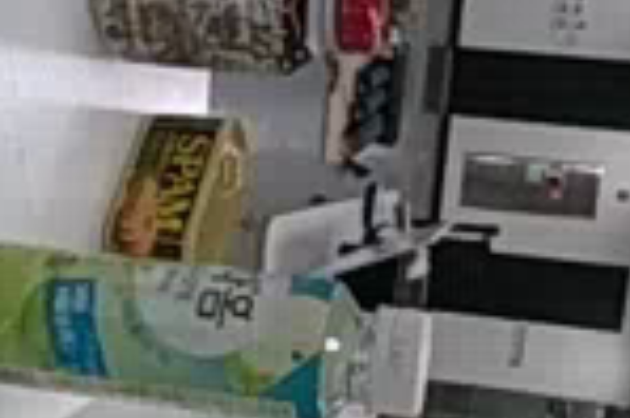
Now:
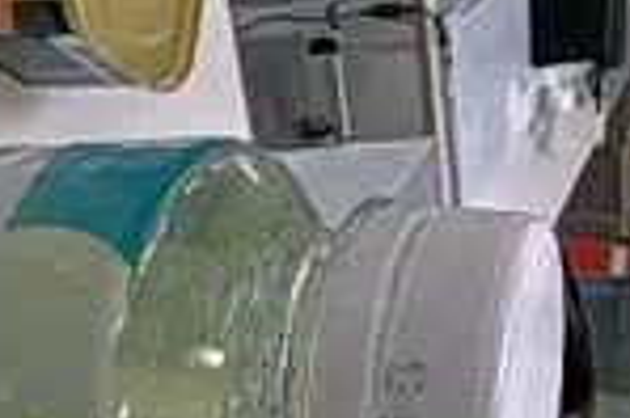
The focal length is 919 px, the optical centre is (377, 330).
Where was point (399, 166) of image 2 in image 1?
hidden
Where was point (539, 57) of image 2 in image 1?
hidden
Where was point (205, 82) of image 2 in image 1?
hidden
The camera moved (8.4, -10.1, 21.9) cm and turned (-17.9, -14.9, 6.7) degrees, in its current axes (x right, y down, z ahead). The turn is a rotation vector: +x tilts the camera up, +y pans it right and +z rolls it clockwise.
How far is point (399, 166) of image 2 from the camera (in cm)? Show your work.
In image 1: hidden, so can't triangulate
Depth by eye ≈ 33.9 cm
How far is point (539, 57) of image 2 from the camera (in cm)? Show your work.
In image 1: hidden, so can't triangulate
Depth by eye ≈ 132.7 cm
